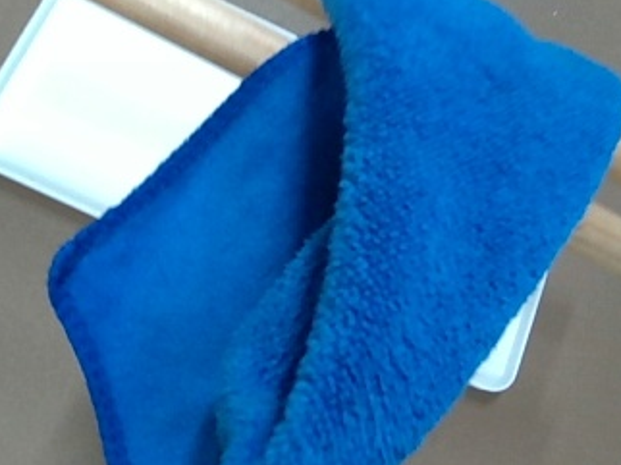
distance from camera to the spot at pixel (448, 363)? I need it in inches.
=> ~4.8 in
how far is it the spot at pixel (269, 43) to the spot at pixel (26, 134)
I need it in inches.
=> ~6.0 in
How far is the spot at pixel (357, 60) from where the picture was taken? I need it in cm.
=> ~14.9 cm
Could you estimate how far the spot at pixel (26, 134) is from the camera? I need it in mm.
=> ~292 mm
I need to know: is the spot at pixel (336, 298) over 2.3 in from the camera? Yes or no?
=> Yes
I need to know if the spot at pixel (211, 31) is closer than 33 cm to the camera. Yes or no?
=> Yes
